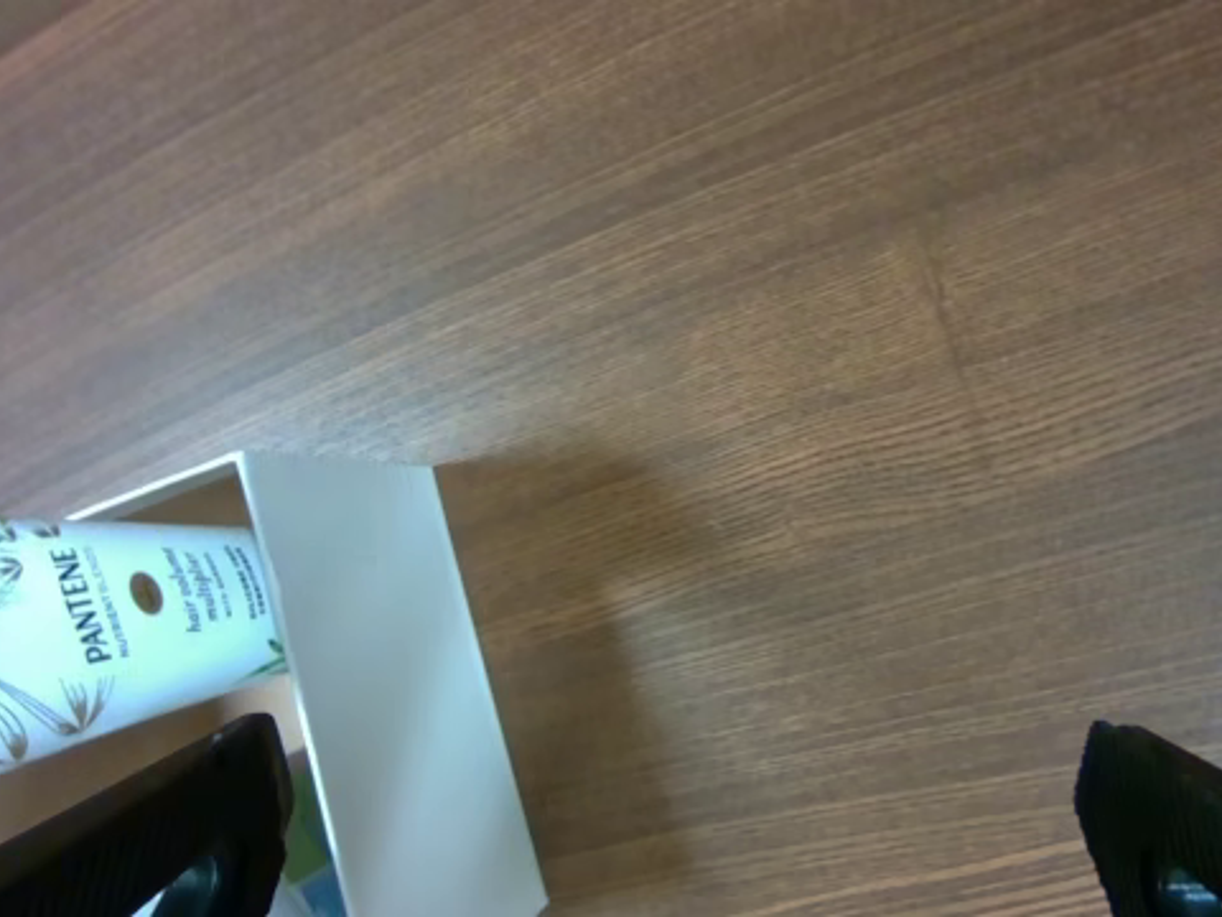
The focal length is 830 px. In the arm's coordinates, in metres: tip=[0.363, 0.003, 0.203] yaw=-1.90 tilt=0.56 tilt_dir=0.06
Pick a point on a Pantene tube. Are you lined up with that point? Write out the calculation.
Pantene tube: pixel (82, 625)
Spot straight below the gripper: (845, 596)
Gap right in the picture ≈ -0.179 m
Gap up in the picture ≈ 0.001 m
Picture right, in the arm's axes = (cos(yaw), sin(yaw)) = (cos(-1.90), sin(-1.90)) = (-0.323, -0.946)
Picture up, in the arm's axes = (-sin(yaw), cos(yaw)) = (0.946, -0.323)
Move = gap right × picture right + gap up × picture up = -0.179 × (-0.323, -0.946) + 0.001 × (0.946, -0.323) = (0.059, 0.169) m
New position = tip + move = (0.363, 0.003) + (0.059, 0.169) = (0.422, 0.172) m
Distance to move = √(0.059² + 0.169²) = 0.179 m
Lined up (within 0.02 m)? 0.179 ≥ 0.02, so no
